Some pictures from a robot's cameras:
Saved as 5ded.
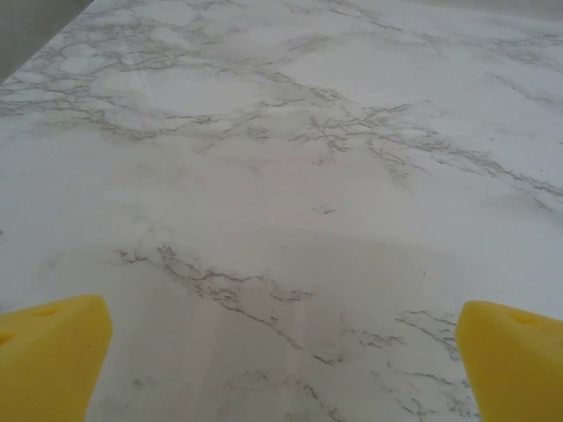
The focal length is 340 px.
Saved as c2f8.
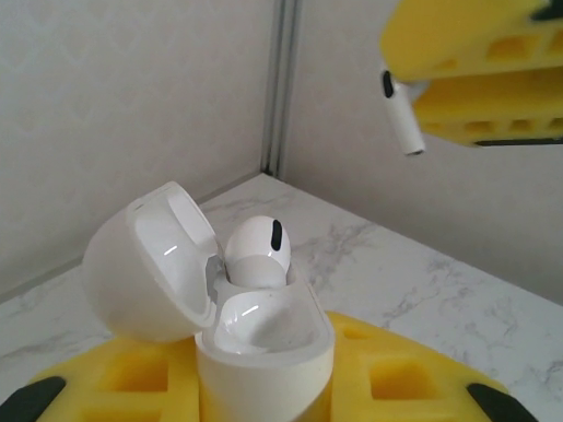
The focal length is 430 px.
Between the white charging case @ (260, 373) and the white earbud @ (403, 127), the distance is 8.7 cm.
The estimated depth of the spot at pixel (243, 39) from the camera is 66.3 cm.
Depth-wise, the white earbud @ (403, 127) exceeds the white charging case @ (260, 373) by 6.5 cm.
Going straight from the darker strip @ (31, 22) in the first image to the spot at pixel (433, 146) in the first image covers 35.9 cm.
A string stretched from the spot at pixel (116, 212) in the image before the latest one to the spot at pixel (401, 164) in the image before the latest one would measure 17.1 cm.
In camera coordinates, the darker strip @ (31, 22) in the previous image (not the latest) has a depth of 30.7 cm.
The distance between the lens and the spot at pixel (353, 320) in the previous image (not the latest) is 15.8 cm.
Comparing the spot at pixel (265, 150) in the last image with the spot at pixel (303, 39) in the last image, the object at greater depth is the spot at pixel (265, 150) in the last image.
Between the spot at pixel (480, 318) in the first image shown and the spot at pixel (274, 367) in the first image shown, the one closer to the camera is the spot at pixel (480, 318) in the first image shown.
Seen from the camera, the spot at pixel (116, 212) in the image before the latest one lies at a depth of 18.6 cm.
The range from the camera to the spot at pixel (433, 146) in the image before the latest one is 22.6 cm.
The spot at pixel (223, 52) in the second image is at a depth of 63.9 cm.
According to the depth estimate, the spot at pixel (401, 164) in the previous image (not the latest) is 21.5 cm from the camera.
